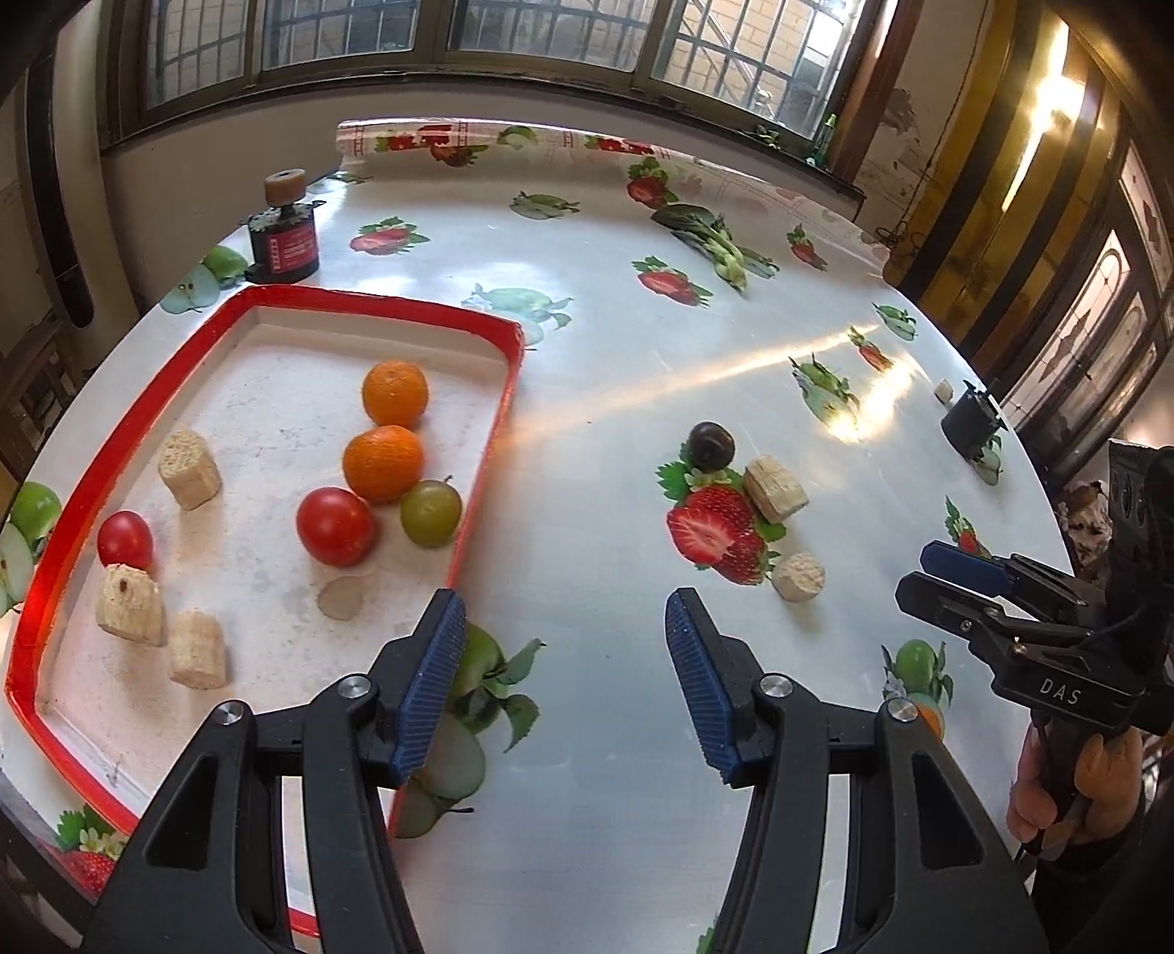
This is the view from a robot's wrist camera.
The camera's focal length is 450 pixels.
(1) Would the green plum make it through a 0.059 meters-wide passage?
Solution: yep
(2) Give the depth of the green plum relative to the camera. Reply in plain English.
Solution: About 0.176 meters.
